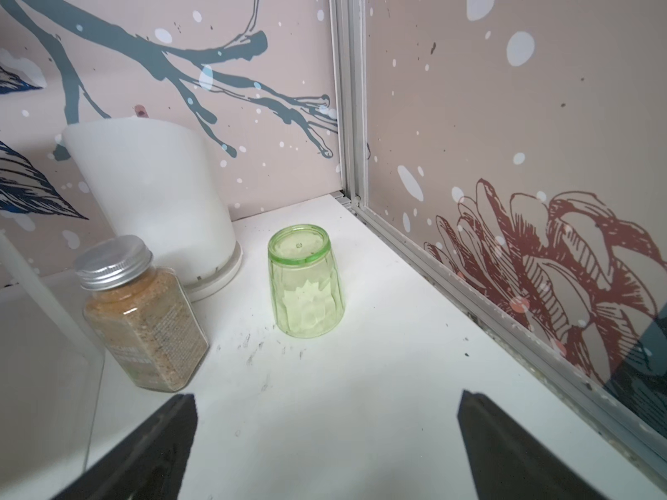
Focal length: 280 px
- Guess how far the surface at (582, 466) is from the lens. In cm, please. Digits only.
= 17.4
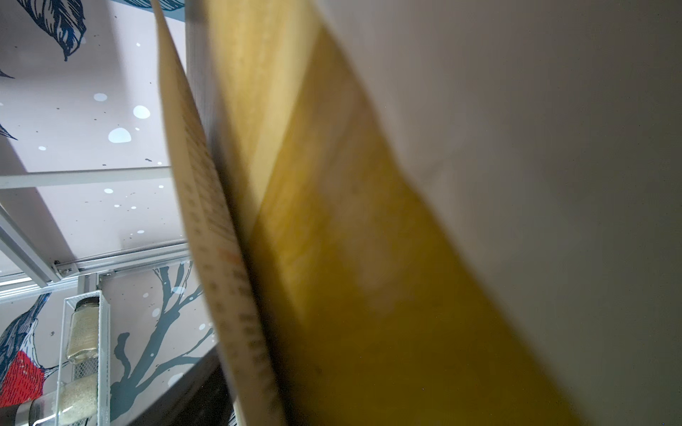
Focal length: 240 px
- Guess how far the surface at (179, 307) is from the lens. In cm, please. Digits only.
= 62.6
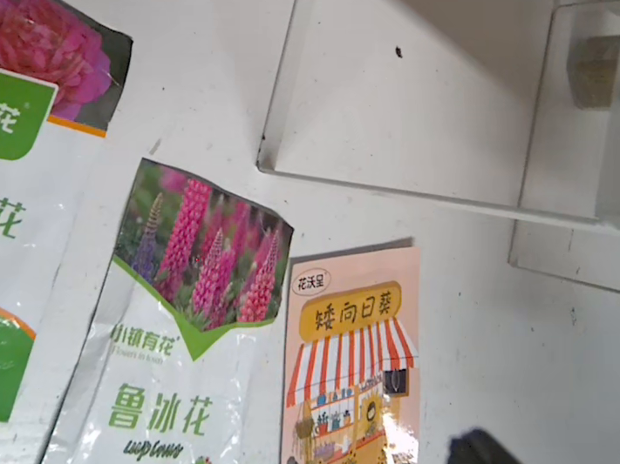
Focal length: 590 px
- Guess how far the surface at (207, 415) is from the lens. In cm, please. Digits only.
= 29.1
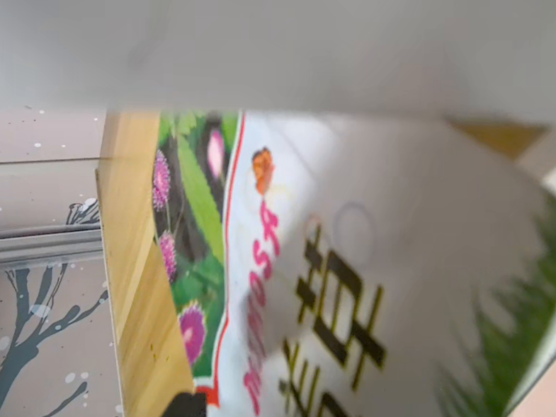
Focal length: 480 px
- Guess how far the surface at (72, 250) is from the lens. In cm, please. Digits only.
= 86.5
